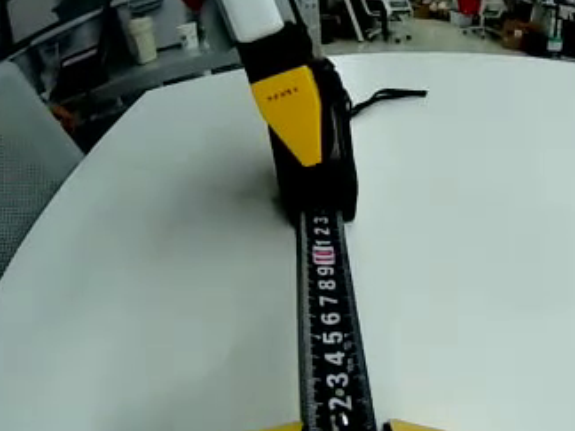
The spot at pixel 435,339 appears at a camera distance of 147 mm.
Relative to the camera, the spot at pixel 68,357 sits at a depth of 169 mm.
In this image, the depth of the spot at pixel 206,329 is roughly 173 mm.
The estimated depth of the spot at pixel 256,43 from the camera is 160 mm.
